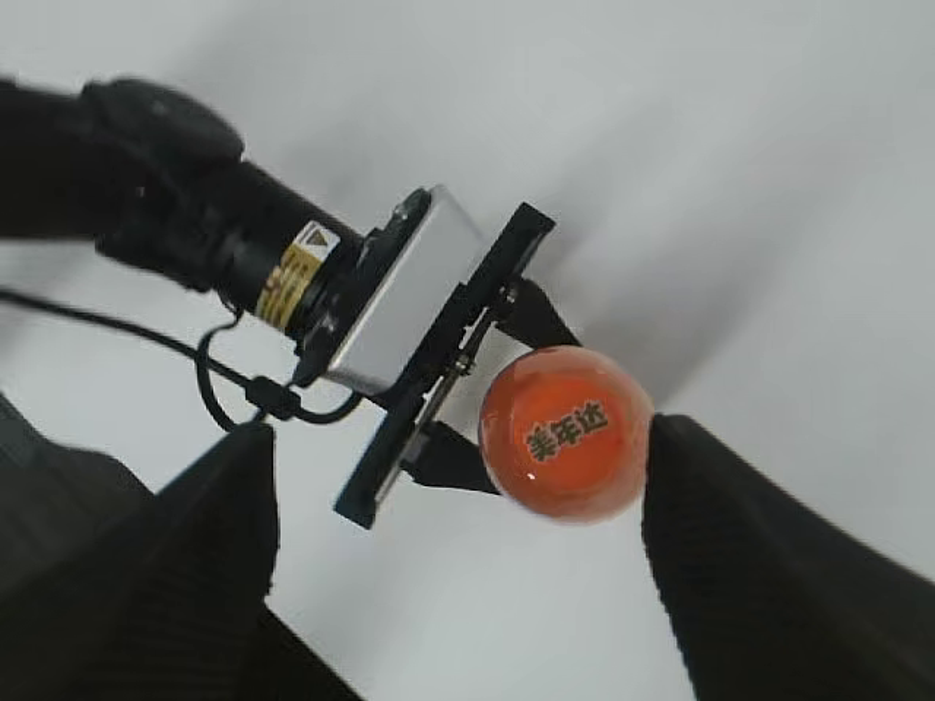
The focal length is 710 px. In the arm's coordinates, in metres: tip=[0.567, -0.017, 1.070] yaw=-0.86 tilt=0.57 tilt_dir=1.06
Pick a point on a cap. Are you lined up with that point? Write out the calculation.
Cap: at (566, 433)
Going straight down, the gripper lands at: (513, 448)
Gap right in the image ≈ 0.013 m
Gap up in the image ≈ 0.005 m
Image right, in the arm's axes = (cos(yaw), sin(yaw)) = (cos(-0.86), sin(-0.86)) = (0.652, -0.758)
Image up, in the arm's axes = (-sin(yaw), cos(yaw)) = (0.758, 0.652)
Move = gap right × image right + gap up × image up = 0.013 × (0.652, -0.758) + 0.005 × (0.758, 0.652) = (0.012, -0.007) m
Goal = tip + move = (0.567, -0.017) + (0.012, -0.007) = (0.579, -0.024) m
Length of the move = √(0.012² + (-0.007)²) = 0.014 m
Lined up (within 0.02 m)? 0.014 < 0.02, so yes
